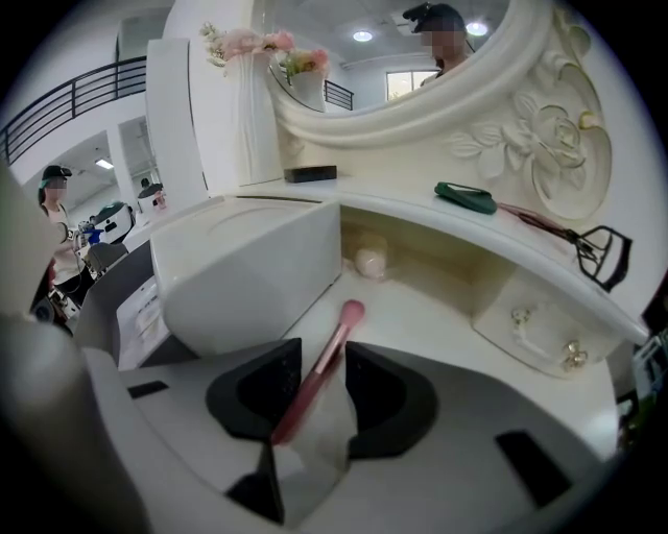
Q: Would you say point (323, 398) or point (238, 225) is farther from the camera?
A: Point (238, 225)
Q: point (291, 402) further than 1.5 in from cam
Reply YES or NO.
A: YES
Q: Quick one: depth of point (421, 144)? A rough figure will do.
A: About 6 in
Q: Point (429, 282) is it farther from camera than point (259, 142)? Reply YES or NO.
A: NO
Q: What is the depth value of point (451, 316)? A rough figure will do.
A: About 5 in
